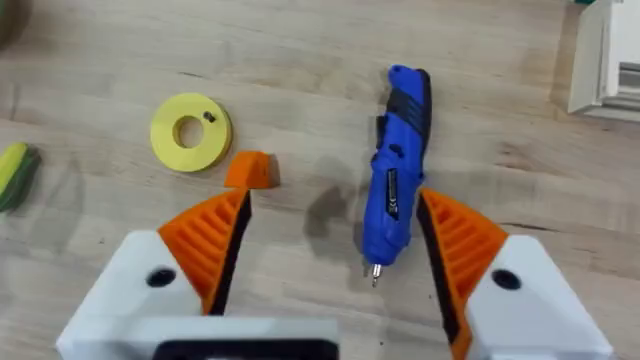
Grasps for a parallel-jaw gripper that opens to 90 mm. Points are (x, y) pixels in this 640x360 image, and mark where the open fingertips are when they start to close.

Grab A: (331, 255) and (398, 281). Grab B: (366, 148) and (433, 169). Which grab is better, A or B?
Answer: B

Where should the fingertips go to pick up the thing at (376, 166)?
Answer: [[360, 161], [433, 171]]

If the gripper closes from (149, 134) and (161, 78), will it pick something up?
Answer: No

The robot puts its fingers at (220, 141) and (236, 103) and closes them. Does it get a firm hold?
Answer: No

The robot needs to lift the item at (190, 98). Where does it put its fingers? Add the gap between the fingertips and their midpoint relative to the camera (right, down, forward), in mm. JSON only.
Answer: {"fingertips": [[194, 132], [211, 89]], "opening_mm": 53, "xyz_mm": [-139, -73, 418]}

